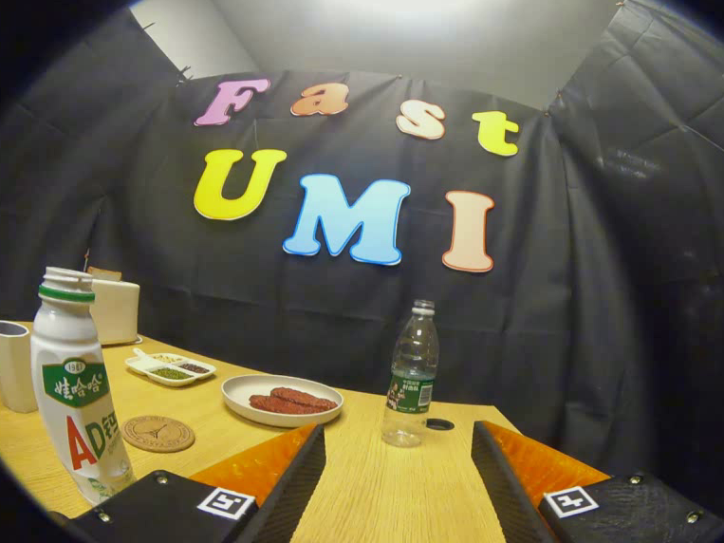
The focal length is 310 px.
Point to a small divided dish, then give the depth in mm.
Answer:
(170, 368), 499 mm

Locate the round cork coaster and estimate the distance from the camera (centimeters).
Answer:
(158,433), 26.0 centimeters

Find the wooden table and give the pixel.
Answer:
(377, 539)

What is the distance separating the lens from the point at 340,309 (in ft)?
2.892

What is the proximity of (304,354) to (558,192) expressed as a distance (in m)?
0.996

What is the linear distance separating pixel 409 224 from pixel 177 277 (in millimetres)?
796

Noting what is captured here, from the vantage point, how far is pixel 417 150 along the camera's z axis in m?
0.990

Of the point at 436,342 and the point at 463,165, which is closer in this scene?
the point at 436,342

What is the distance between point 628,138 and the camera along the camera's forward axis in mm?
543

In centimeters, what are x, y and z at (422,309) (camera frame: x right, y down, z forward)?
(7.8, 5.7, 39.6)

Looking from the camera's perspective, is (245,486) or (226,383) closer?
(245,486)

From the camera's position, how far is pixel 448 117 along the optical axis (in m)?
1.026

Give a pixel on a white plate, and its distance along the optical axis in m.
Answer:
(243, 394), 0.472 m

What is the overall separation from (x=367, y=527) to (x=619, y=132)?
1.099 m

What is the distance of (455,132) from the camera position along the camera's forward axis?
3.298 ft

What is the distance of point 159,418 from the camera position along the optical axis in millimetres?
302

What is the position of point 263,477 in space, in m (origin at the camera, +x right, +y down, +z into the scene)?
(-0.039, 0.081, 0.083)

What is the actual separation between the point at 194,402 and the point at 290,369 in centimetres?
47.0

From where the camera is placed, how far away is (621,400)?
1.539 ft

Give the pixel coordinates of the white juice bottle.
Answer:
(76, 389)

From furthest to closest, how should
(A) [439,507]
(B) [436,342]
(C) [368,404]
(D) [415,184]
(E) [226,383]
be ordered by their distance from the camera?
(D) [415,184] > (C) [368,404] > (E) [226,383] > (B) [436,342] > (A) [439,507]

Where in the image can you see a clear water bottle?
(413,376)

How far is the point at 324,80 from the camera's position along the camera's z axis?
3.654 ft
